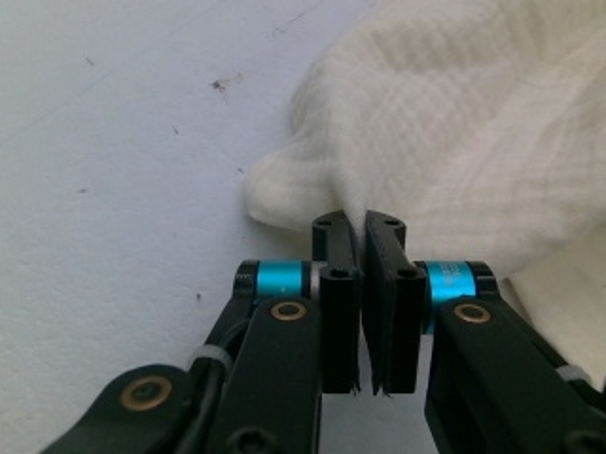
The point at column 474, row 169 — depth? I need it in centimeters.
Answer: 13.2 cm
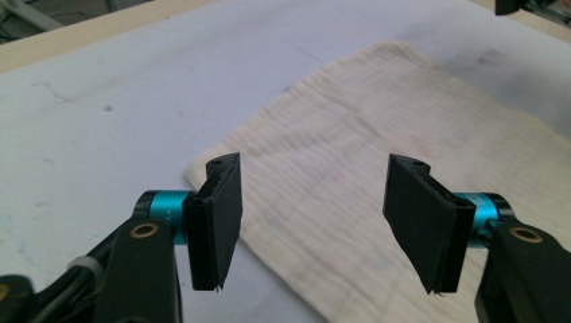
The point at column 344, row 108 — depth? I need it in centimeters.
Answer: 27.1 cm
